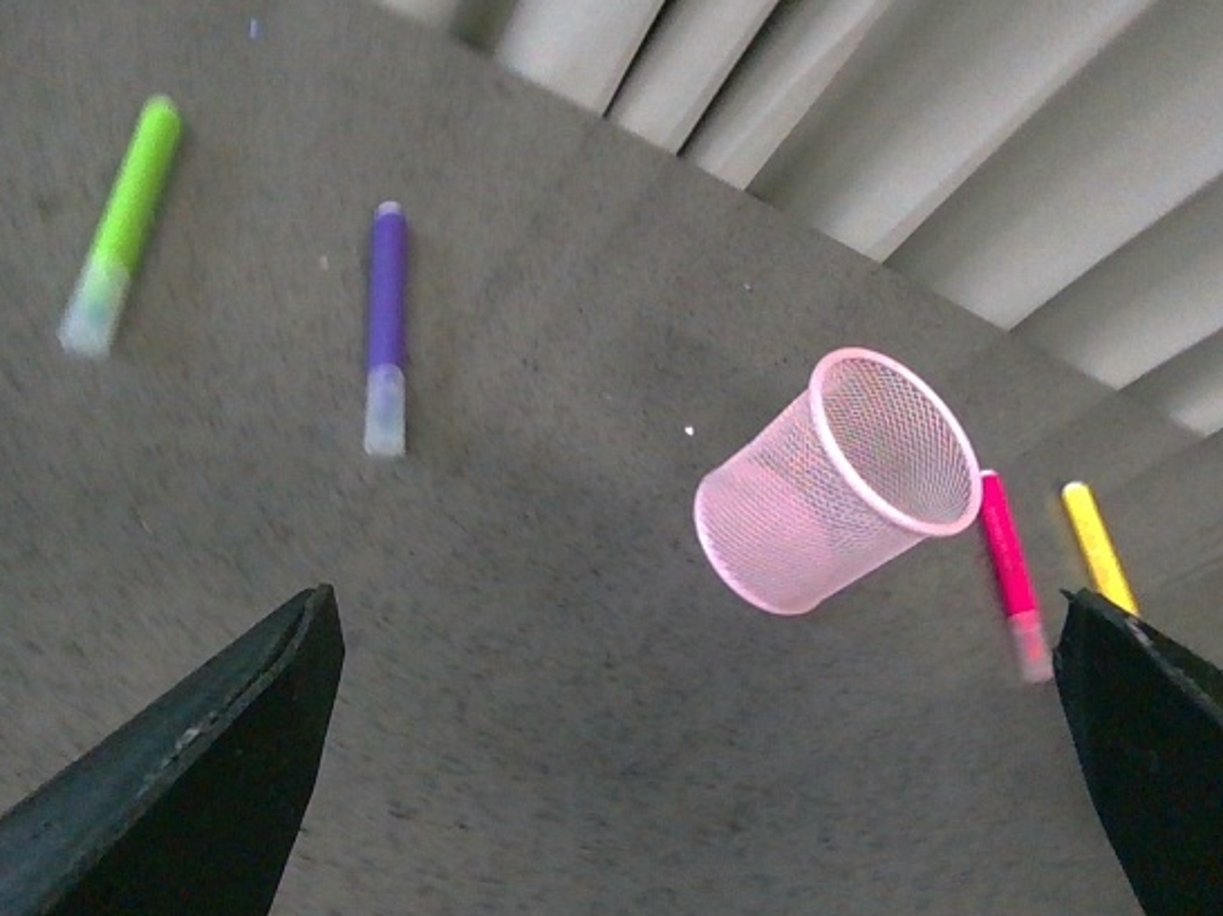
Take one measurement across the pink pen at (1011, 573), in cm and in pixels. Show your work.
Actual size ~ 13.3 cm
Edges: (985, 470), (1040, 682)
Apparent size = sqrt((1040 - 985)**2 + (682 - 470)**2) = 219 px
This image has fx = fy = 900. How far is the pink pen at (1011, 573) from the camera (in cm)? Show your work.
Distance from the camera = focal length * actual size / apparent size = 900 * 13.3 / 219 = 54.7 cm
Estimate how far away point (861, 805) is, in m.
0.382
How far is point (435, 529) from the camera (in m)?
0.351
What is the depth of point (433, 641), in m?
0.324
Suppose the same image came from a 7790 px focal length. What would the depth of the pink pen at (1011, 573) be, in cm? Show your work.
Distance from the camera = focal length * actual size / apparent size = 7790 * 13.3 / 219 = 473.1 cm
